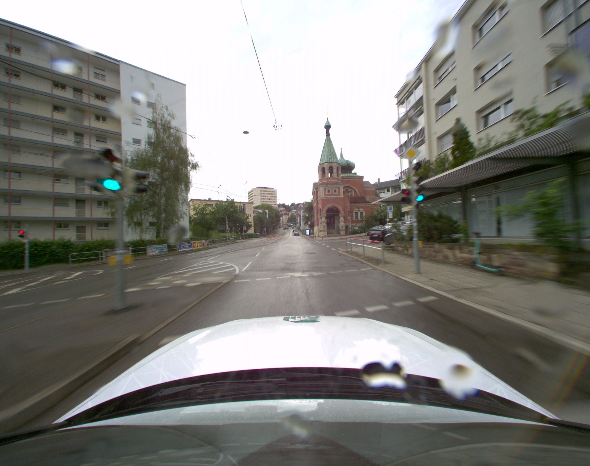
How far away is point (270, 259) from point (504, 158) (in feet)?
34.6

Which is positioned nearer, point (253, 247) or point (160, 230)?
point (253, 247)

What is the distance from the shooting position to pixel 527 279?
18.3 ft

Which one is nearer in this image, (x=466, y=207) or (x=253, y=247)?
(x=466, y=207)

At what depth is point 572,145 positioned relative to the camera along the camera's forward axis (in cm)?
629

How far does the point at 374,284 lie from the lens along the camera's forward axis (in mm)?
6369

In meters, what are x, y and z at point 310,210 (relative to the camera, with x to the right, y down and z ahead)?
(4.83, -7.01, 71.65)

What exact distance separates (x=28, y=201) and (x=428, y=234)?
1535 inches

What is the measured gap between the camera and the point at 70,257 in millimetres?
19082

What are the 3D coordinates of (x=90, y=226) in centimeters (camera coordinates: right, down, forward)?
(-2452, -75, 2740)

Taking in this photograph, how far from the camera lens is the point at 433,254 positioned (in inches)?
391

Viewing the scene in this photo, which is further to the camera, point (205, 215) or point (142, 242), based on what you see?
point (205, 215)

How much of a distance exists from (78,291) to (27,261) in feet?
52.2

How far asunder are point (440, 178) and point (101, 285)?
45.2 feet

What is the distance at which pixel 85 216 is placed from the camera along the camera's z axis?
27.1 meters

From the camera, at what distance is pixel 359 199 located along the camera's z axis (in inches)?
1985

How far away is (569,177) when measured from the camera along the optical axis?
7.15m

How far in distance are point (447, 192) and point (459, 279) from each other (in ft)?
30.1

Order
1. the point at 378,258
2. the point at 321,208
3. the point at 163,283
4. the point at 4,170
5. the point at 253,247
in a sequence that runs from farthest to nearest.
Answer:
the point at 321,208
the point at 4,170
the point at 253,247
the point at 378,258
the point at 163,283

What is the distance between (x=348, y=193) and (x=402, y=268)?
134 feet

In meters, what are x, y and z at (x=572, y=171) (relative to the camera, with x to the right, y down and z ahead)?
(9.07, -1.97, 7.17)

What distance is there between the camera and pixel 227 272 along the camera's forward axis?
8.58 m

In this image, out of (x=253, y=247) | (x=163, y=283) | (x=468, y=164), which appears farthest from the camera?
(x=253, y=247)
